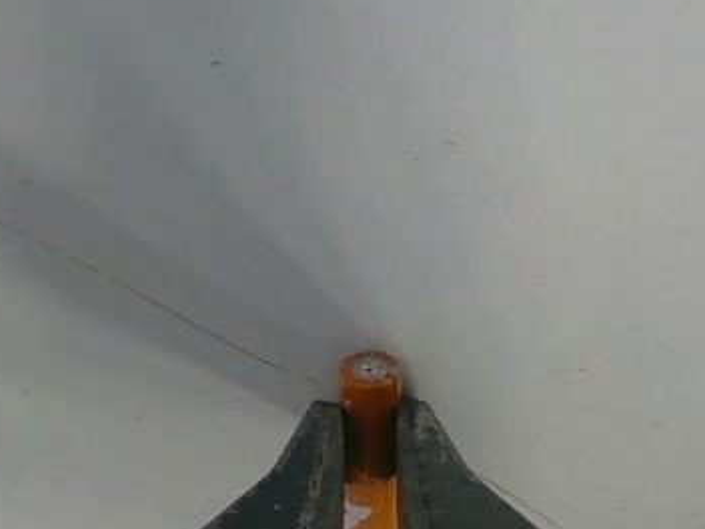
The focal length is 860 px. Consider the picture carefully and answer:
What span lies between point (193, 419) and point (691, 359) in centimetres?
8.6

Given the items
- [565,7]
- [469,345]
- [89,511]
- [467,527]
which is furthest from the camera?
[89,511]

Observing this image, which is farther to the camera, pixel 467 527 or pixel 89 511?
pixel 89 511

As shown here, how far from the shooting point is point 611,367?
13.5cm

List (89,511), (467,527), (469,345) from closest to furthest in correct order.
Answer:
(467,527), (469,345), (89,511)

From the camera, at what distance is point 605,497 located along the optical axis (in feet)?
0.485

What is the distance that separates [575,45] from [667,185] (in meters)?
0.024

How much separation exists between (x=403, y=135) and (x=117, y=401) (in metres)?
0.073

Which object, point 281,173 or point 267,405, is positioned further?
point 267,405

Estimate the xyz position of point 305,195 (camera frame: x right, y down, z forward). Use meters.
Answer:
(-0.007, -0.010, 0.130)

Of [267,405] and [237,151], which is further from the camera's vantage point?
[267,405]

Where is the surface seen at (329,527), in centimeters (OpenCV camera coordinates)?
(-0.2, 2.8, 8.9)

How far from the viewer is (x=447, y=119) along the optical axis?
4.78 inches

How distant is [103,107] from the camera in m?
0.129

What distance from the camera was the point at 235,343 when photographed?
5.72 inches

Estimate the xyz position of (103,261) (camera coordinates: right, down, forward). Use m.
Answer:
(-0.041, 0.000, 0.142)

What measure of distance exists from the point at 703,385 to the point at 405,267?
51mm

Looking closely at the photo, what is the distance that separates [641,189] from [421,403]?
4.8cm

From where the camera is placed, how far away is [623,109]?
0.383 feet

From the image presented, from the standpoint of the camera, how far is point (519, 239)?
128 millimetres

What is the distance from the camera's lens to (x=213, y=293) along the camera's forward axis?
141mm

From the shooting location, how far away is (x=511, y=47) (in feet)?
0.378

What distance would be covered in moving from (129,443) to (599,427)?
0.280ft
